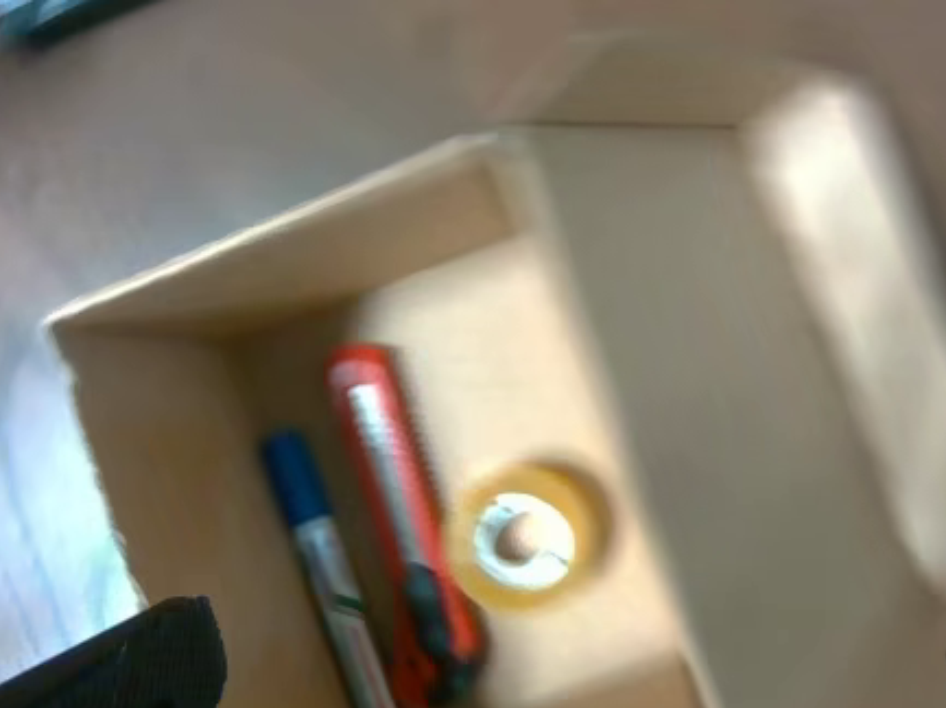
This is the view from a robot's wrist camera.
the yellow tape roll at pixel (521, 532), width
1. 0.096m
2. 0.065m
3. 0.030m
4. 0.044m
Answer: 2
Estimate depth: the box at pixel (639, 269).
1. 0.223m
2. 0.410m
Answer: 1
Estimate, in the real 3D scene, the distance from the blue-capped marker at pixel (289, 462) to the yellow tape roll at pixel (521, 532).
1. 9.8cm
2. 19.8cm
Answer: 1
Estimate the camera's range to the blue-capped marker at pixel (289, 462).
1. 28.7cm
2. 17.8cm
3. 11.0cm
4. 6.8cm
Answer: 1
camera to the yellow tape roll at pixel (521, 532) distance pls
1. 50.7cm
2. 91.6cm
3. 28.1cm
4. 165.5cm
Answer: 3
